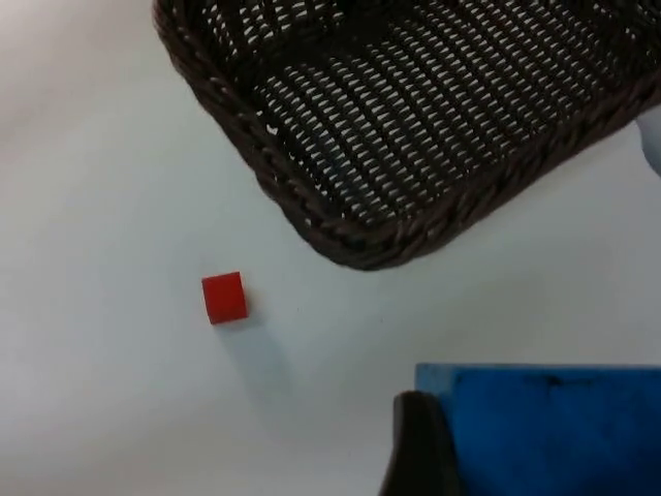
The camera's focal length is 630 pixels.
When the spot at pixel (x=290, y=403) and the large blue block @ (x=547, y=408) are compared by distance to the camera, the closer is the large blue block @ (x=547, y=408).
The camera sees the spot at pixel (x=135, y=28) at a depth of sixty-two centimetres.
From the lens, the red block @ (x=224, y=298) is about forty-seven centimetres away.
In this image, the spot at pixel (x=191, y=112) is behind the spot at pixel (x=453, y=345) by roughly eight centimetres.
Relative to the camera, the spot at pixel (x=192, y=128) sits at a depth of fifty-seven centimetres.
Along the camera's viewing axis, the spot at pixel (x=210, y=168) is fifty-five centimetres out.
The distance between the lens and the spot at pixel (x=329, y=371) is forty-eight centimetres.
